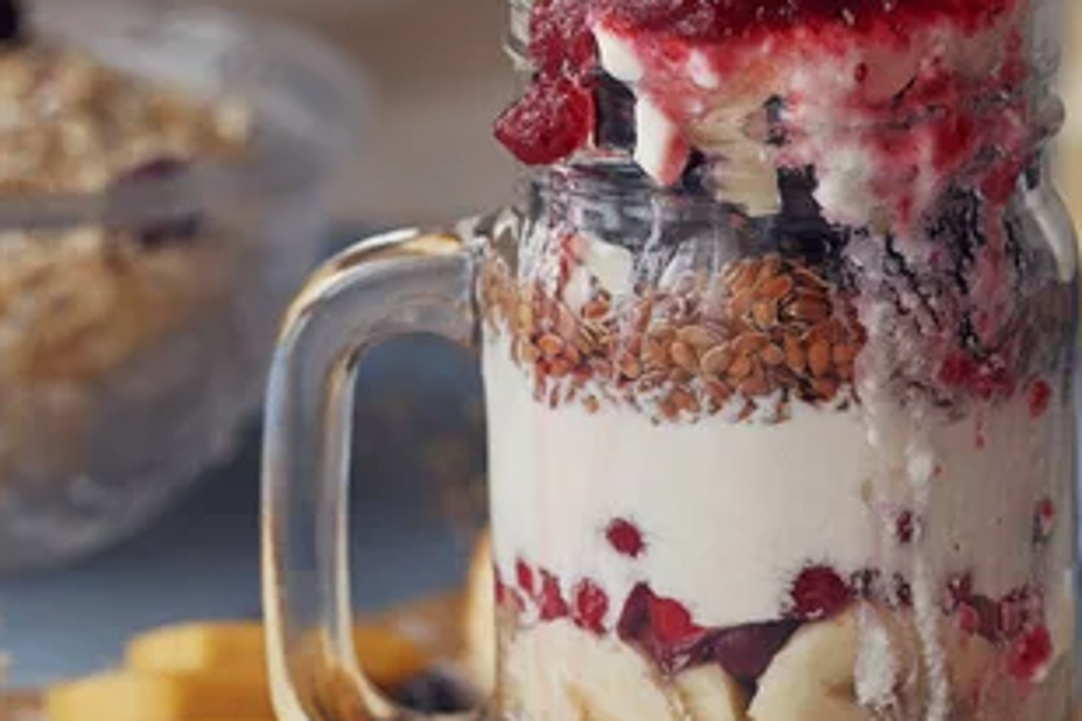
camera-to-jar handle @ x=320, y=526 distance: 648 mm
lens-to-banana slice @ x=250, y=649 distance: 698 mm
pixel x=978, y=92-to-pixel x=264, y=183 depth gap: 201 mm
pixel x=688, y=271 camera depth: 593 mm
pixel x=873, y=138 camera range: 586 mm
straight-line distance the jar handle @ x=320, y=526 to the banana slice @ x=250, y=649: 55 mm
